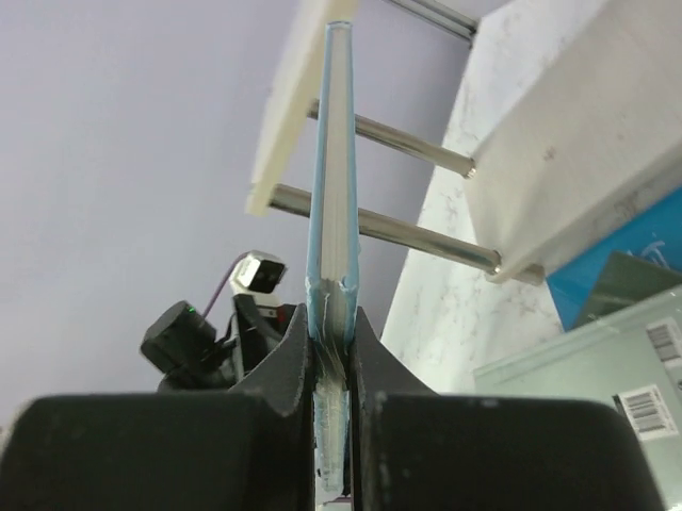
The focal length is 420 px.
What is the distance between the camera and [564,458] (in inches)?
1.21

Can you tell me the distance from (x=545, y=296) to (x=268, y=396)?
0.476 m

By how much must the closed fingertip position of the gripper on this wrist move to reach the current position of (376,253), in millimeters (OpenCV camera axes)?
(81, -26, 723)

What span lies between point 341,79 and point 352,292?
0.080 meters

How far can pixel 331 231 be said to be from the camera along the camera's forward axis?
10.3cm

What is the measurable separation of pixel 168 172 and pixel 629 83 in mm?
674

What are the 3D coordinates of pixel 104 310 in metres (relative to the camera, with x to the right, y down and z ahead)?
(-0.424, 0.098, 0.748)

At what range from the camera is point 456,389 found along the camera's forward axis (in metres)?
0.584

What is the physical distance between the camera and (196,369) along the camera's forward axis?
45.5 centimetres

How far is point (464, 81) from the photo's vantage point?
77.7cm

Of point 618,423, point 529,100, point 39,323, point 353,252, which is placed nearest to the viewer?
point 618,423

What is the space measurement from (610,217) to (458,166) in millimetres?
211

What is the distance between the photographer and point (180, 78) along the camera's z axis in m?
0.717

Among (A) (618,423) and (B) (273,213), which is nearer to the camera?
(A) (618,423)

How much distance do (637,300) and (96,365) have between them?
82.7 centimetres

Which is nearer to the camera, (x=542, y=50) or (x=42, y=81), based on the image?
(x=542, y=50)

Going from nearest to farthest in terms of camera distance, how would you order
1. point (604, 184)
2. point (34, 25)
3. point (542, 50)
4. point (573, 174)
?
point (604, 184) → point (573, 174) → point (542, 50) → point (34, 25)

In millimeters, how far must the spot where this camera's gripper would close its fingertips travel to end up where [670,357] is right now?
264

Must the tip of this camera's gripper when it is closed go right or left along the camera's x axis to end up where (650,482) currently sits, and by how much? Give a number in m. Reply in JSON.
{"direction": "right", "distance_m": 0.025}

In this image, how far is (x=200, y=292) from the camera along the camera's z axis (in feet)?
2.601

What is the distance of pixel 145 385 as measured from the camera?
2.602ft

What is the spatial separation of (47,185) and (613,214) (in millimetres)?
806

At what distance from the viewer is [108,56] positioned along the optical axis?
2.232 ft

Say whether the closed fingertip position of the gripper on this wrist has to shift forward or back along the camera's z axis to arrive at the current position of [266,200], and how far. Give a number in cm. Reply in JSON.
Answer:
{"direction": "forward", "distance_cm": 22.1}

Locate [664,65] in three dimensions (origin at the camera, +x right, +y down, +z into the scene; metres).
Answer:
(0.270, -0.158, 0.342)

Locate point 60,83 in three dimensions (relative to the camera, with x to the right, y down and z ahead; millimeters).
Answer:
(-451, -280, 667)

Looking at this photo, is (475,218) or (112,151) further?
(112,151)
